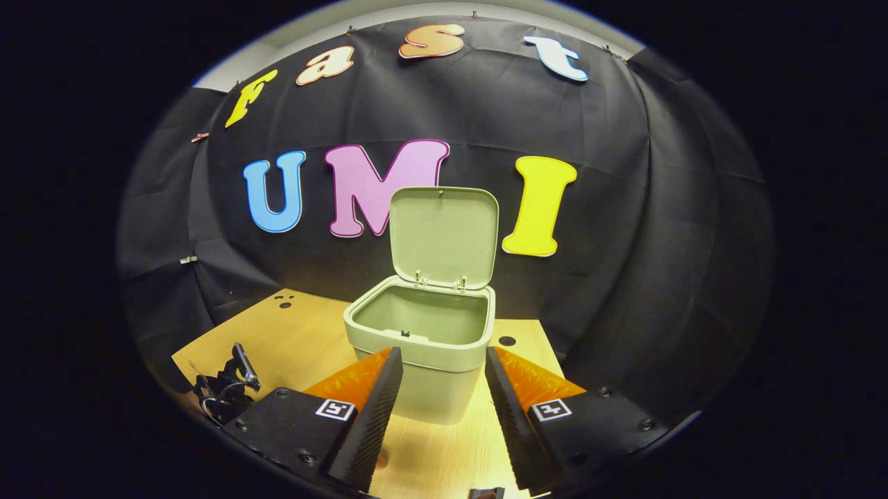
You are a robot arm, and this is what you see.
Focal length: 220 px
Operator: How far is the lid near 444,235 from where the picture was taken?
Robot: approximately 37.8 cm
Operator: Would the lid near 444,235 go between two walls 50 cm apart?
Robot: yes
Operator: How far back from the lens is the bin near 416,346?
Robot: approximately 23.0 cm
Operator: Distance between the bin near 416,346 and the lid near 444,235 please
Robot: approximately 21.7 cm
